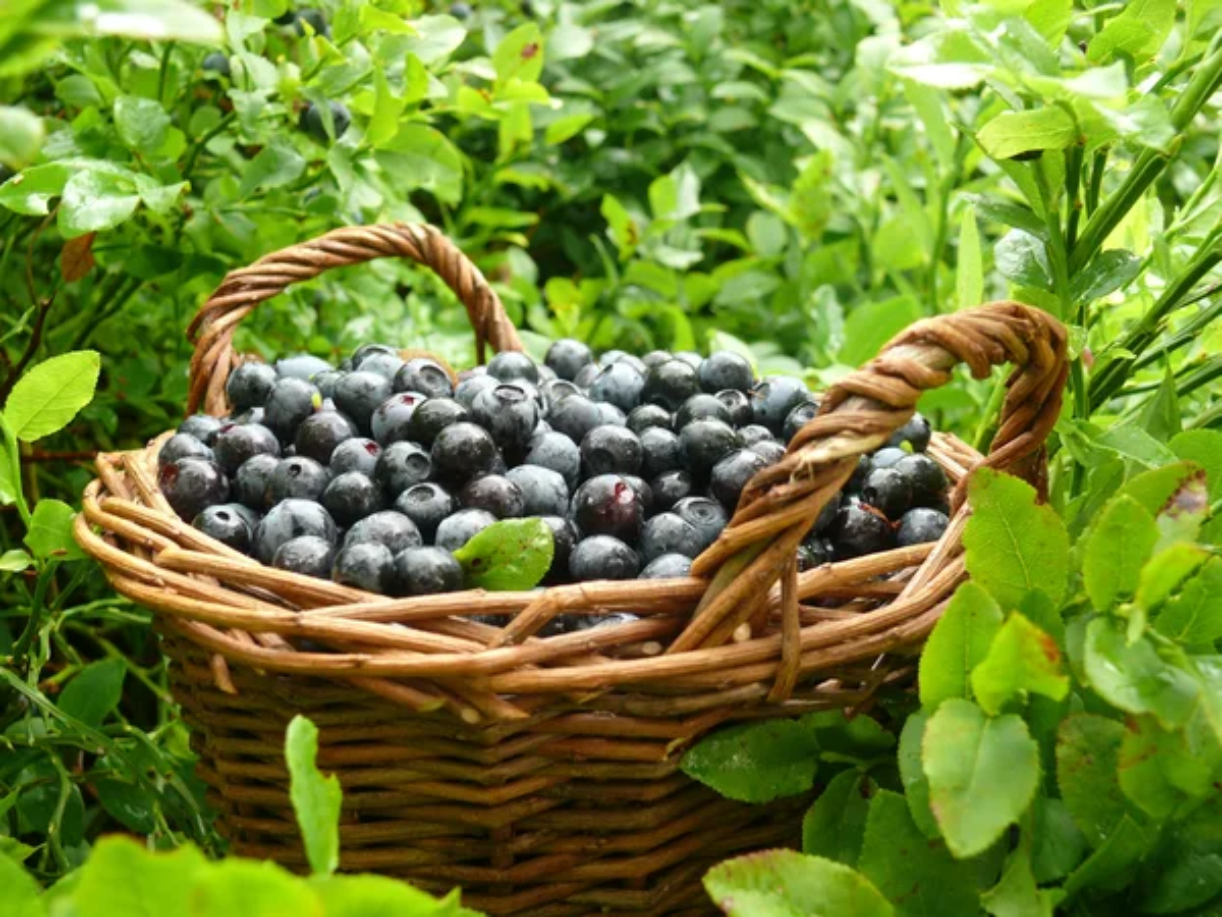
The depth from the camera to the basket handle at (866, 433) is 9.8 inches.
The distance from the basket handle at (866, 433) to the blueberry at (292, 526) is 3.2 inches.
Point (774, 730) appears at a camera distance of 10.5 inches.
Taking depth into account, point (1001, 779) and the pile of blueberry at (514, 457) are 4.0 inches apart.
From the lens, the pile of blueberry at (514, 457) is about 12.1 inches away.
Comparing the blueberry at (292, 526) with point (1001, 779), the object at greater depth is the blueberry at (292, 526).
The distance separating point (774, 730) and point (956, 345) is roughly 2.2 inches.
